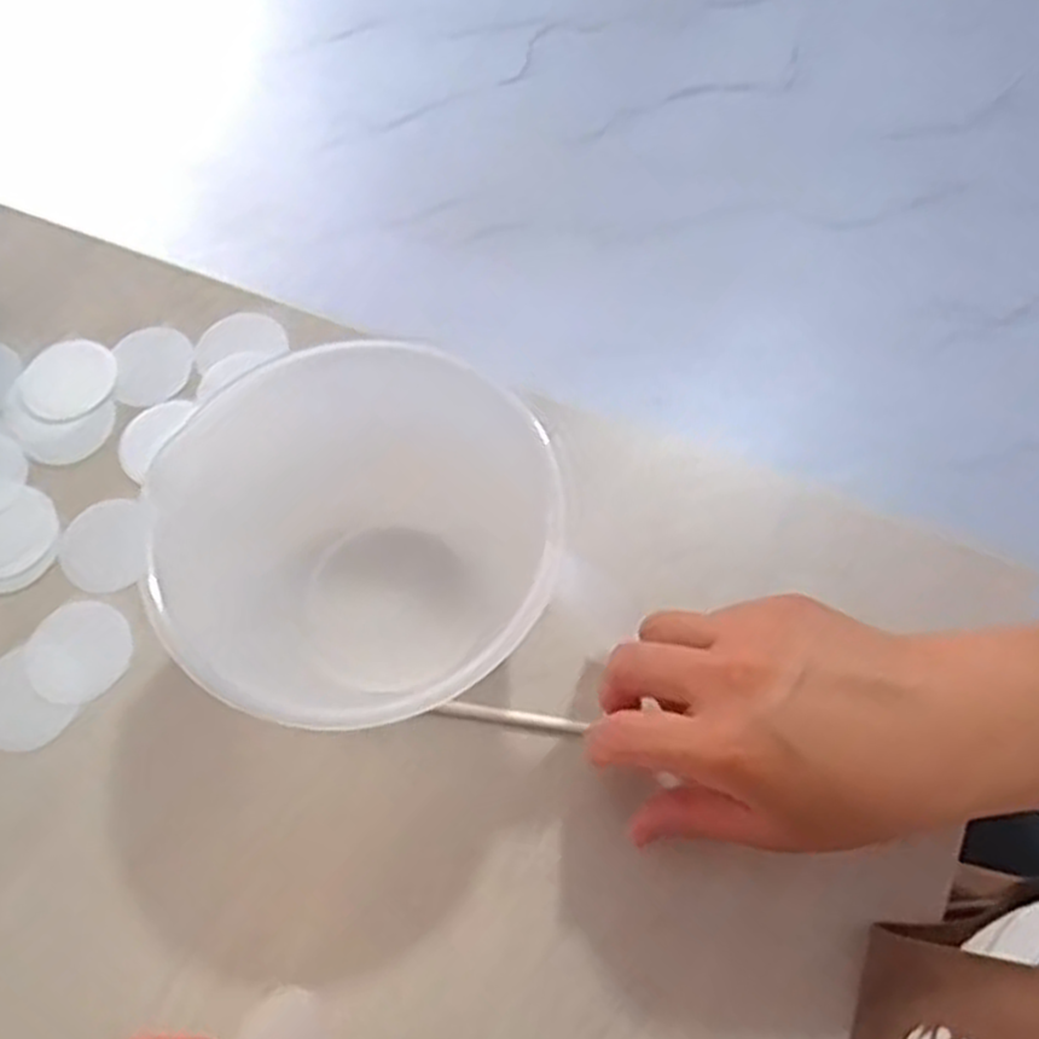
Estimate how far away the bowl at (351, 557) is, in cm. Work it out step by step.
Edges: (147, 533), (563, 533)
Real span ≈ 17.7 cm
Apparent span = 563 - 147 = 416 px
Focal length ≈ 960 px
Distance = focal length × real span / apparent span = 960 × 17.7 / 416 = 40.8 cm
